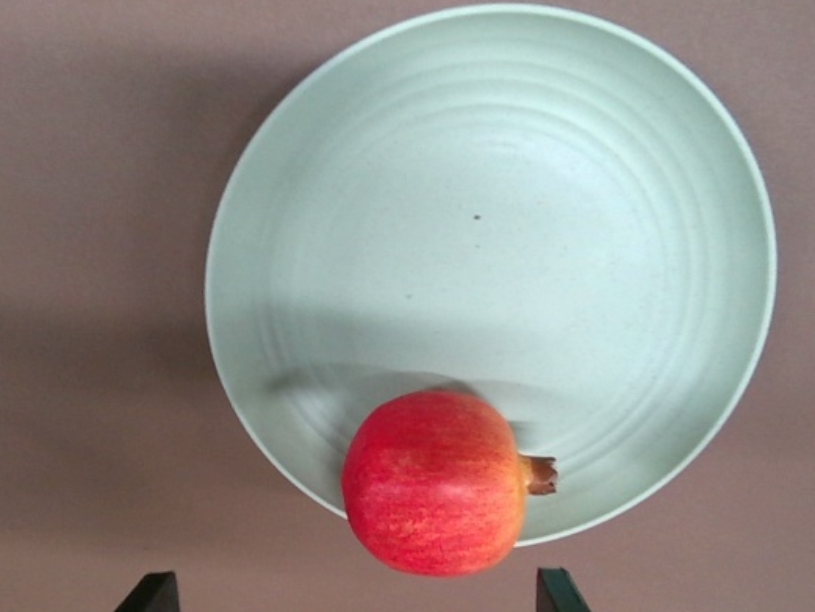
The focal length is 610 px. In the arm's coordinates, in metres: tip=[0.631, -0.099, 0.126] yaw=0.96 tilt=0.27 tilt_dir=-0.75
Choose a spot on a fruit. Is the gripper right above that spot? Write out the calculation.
Fruit: pixel (434, 481)
Going straight down, the gripper lands at: (375, 439)
Offset right in the picture ≈ 0.023 m
Offset up in the picture ≈ -0.010 m
Picture right, in the arm's axes = (cos(yaw), sin(yaw)) = (cos(0.96), sin(0.96)) = (0.574, 0.819)
Picture up, in the arm's axes = (-sin(yaw), cos(yaw)) = (-0.819, 0.574)
Move = offset right × picture right + offset up × picture up = 0.023 × (0.574, 0.819) + (-0.010) × (-0.819, 0.574) = (0.021, 0.013) m
Target = tip + move = (0.631, -0.099) + (0.021, 0.013) = (0.652, -0.086) m
Distance to move = √(0.021² + 0.013²) = 0.025 m
Lined up (within 0.02 m)? 0.025 ≥ 0.02, so no
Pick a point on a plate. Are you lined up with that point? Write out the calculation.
Plate: pixel (520, 218)
Going straight down, the gripper lands at: (375, 439)
Offset right in the picture ≈ 0.058 m
Offset up in the picture ≈ 0.078 m
Picture right, in the arm's axes = (cos(yaw), sin(yaw)) = (cos(0.96), sin(0.96)) = (0.574, 0.819)
Picture up, in the arm's axes = (-sin(yaw), cos(yaw)) = (-0.819, 0.574)
Move = offset right × picture right + offset up × picture up = 0.058 × (0.574, 0.819) + 0.078 × (-0.819, 0.574) = (-0.031, 0.092) m
Target = tip + move = (0.631, -0.099) + (-0.031, 0.092) = (0.600, -0.007) m
Distance to move = √((-0.031)² + 0.092²) = 0.097 m
Lined up (within 0.02 m)? 0.097 ≥ 0.02, so no
